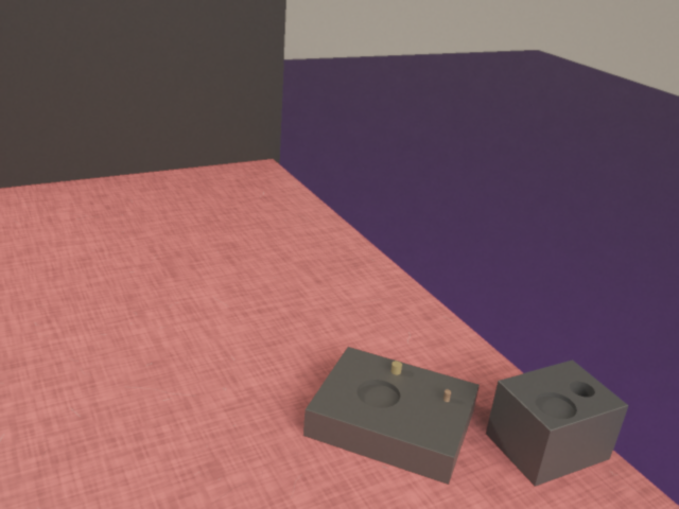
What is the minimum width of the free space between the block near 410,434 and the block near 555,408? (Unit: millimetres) 15 mm.
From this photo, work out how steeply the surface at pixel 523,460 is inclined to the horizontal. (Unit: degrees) 90°.
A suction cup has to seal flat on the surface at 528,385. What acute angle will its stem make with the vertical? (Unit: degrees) 0°.
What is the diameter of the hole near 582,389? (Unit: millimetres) 19 mm.
